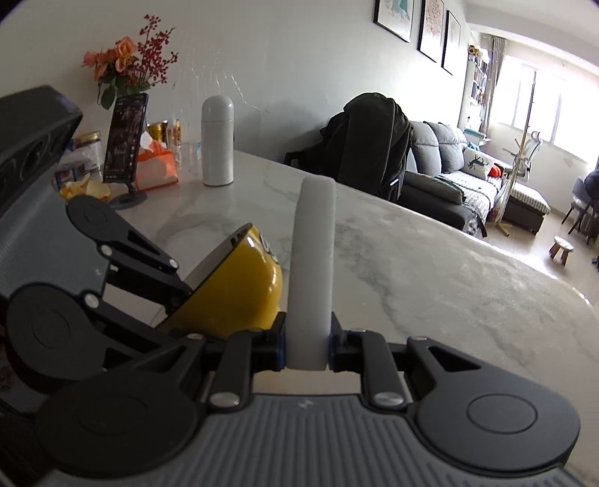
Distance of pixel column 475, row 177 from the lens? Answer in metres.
Roughly 2.45 m
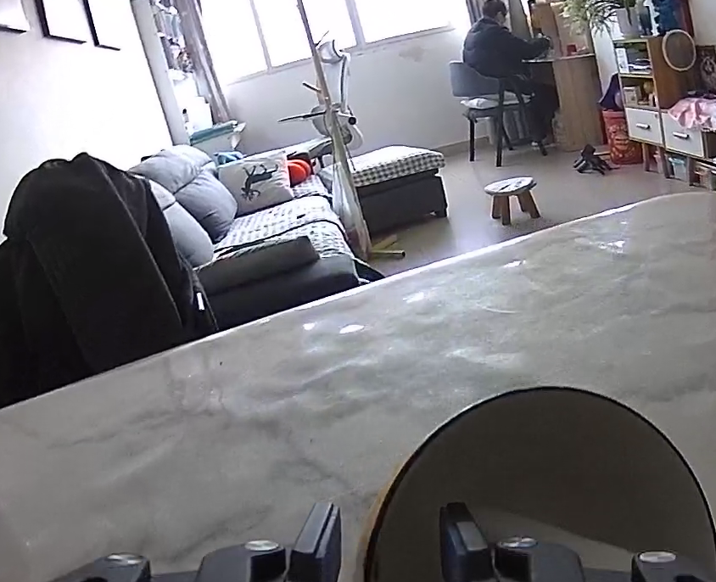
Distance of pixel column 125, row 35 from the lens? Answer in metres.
Roughly 3.35 m
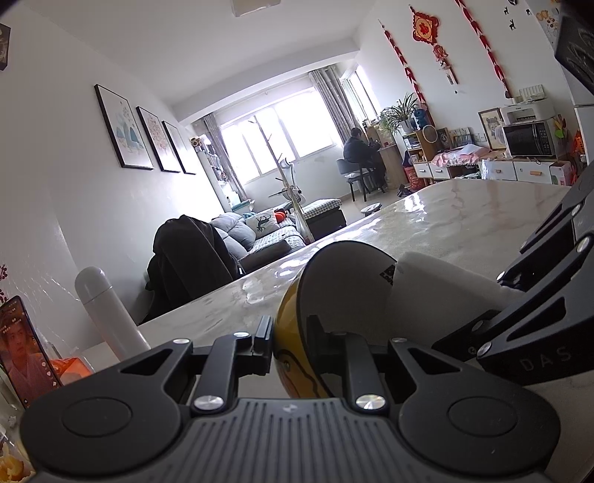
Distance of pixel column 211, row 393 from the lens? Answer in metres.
Roughly 0.06 m
